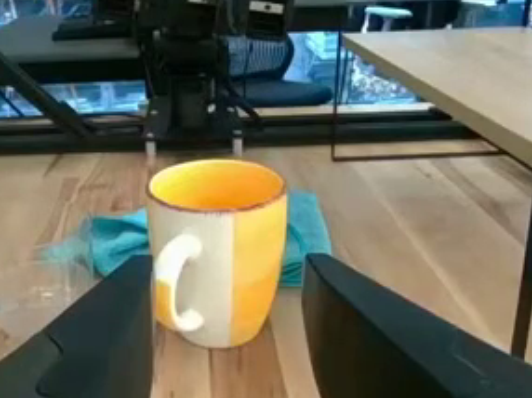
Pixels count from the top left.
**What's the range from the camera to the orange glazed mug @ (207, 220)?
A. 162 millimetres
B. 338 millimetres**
B

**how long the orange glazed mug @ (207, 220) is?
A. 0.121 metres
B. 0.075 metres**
A

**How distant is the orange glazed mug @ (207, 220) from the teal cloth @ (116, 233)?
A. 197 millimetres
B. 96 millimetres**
A

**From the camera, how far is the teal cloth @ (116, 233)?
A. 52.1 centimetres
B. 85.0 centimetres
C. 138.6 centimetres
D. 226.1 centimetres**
A

